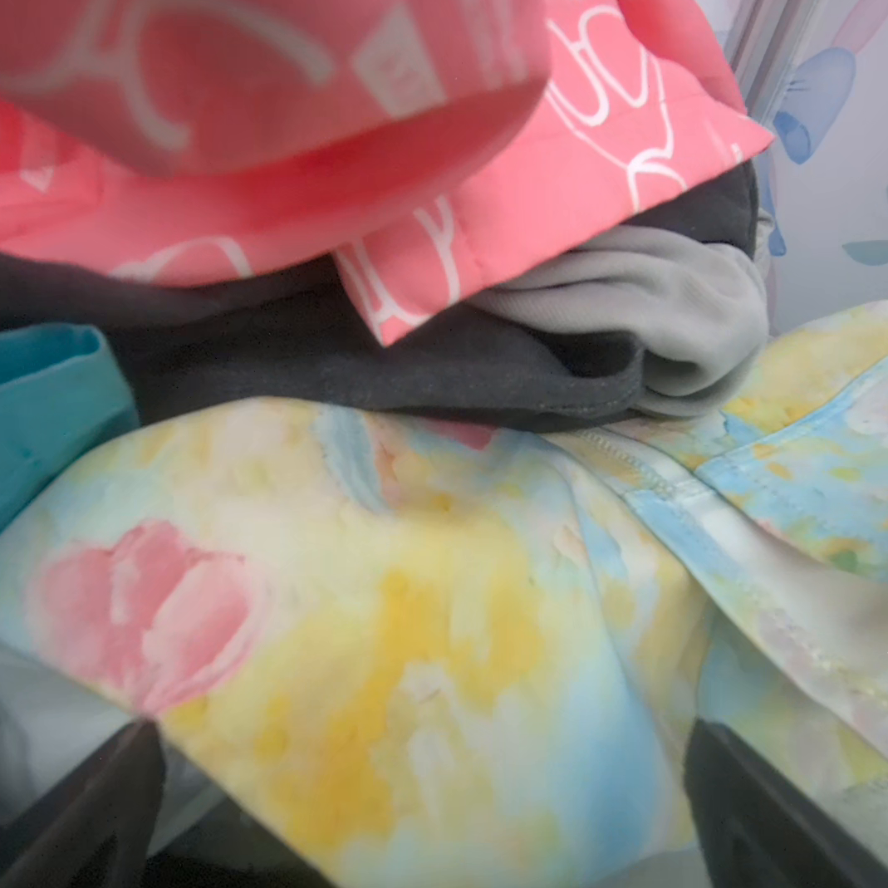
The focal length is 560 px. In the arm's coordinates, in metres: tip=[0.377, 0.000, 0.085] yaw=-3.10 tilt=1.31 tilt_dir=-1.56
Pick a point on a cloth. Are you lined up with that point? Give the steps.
Cloth: at (429, 628)
Where the gripper would land if it went straight down: (419, 753)
Error right in the image ≈ 0.001 m
Error up in the image ≈ 0.015 m
Image right, in the arm's axes = (cos(yaw), sin(yaw)) = (cos(-3.10), sin(-3.10)) = (-0.999, -0.042)
Image up, in the arm's axes = (-sin(yaw), cos(yaw)) = (0.042, -0.999)
Move = error right × image right + error up × image up = 0.001 × (-0.999, -0.042) + 0.015 × (0.042, -0.999) = (0.000, -0.015) m
New position = tip + move = (0.377, 0.000) + (0.000, -0.015) = (0.377, -0.015) m
Distance to move = √(0.000² + (-0.015)²) = 0.015 m
Lined up (within 0.02 m)? 0.015 < 0.02, so yes
